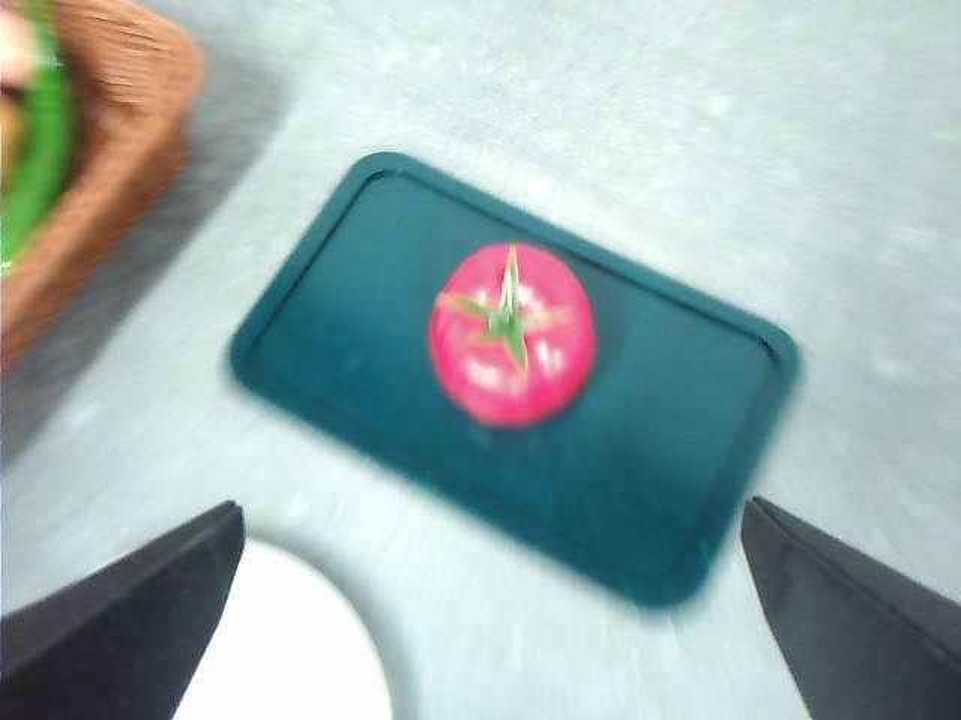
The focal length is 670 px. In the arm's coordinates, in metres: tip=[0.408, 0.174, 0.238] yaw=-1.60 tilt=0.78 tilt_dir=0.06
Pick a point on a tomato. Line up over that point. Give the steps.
Tomato: at (511, 333)
Going straight down, the gripper lands at: (528, 597)
Gap right in the image ~ -0.003 m
Gap up in the image ~ 0.098 m
Image right, in the arm's axes = (cos(yaw), sin(yaw)) = (cos(-1.60), sin(-1.60)) = (-0.029, -1.000)
Image up, in the arm's axes = (-sin(yaw), cos(yaw)) = (1.000, -0.029)
Move = gap right * image right + gap up * image up = -0.003 * (-0.029, -1.000) + 0.098 * (1.000, -0.029) = (0.098, 0.000) m
New position = tip + move = (0.408, 0.174) + (0.098, 0.000) = (0.506, 0.174) m
Length of the move = sqrt(0.098**2 + 0.000**2) = 0.098 m
Lined up before moving (within 0.02 m)? 0.098 >= 0.02, so no
